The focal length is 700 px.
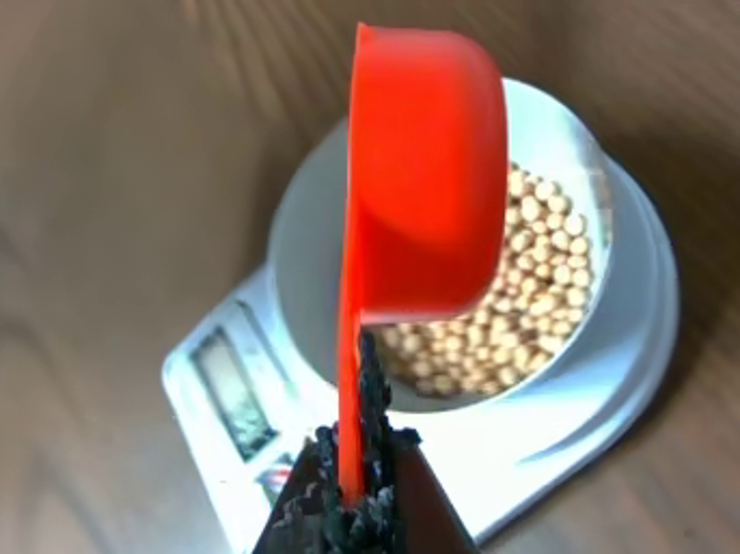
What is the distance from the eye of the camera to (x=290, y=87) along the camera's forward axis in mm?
396

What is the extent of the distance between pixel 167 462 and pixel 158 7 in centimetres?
31.2

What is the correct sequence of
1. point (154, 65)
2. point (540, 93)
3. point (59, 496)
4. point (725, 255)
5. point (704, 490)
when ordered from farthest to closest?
1. point (154, 65)
2. point (59, 496)
3. point (725, 255)
4. point (704, 490)
5. point (540, 93)

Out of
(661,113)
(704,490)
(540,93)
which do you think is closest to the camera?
(540,93)

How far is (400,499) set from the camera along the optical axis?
3.05 inches

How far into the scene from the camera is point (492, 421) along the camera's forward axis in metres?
0.248

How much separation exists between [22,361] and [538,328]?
32.7cm

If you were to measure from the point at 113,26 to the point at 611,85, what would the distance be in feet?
1.175

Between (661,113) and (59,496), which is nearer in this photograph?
(661,113)

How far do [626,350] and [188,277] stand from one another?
0.238 metres

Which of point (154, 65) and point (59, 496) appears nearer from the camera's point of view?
point (59, 496)

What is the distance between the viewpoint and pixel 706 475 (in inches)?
9.82

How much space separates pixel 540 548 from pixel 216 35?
0.349m

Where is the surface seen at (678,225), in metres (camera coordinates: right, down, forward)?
(0.121, -0.021, 0.280)

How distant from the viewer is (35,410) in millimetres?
404

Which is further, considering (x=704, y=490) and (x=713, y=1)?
(x=713, y=1)

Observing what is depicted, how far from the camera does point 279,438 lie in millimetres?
305

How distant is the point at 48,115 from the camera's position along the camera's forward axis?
0.493 meters

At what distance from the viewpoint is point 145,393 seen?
37.1 cm

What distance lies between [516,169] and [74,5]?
42.5 cm

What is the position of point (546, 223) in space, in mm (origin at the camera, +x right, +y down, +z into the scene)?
(62, -19, 250)

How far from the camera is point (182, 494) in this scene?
0.341 metres

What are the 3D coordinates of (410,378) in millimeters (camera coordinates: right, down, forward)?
(15, 36, 257)
